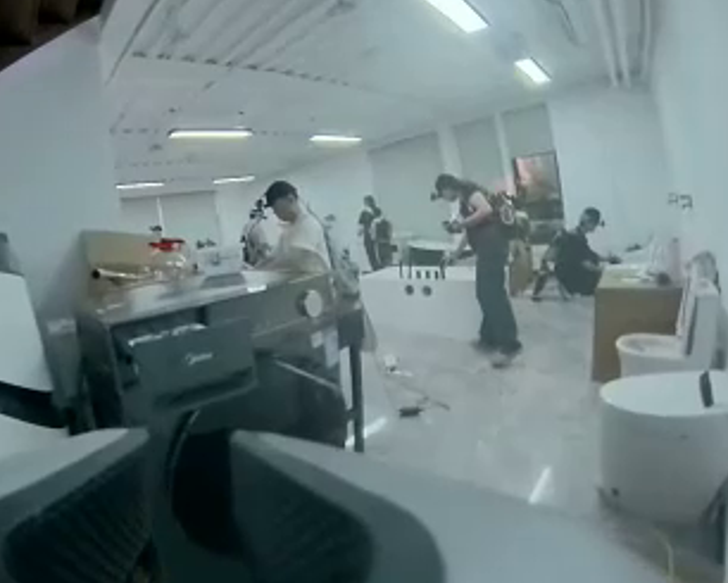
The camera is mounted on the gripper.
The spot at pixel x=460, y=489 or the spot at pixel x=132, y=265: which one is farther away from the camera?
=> Comparing how far the spot at pixel x=460, y=489 and the spot at pixel x=132, y=265 are from the camera, the farther is the spot at pixel x=132, y=265.
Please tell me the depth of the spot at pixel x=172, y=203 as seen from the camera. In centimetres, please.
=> The camera depth at the spot at pixel x=172, y=203 is 429.0 cm.
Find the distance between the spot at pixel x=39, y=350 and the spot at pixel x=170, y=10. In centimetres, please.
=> The distance of the spot at pixel x=39, y=350 from the spot at pixel x=170, y=10 is about 236.0 cm.
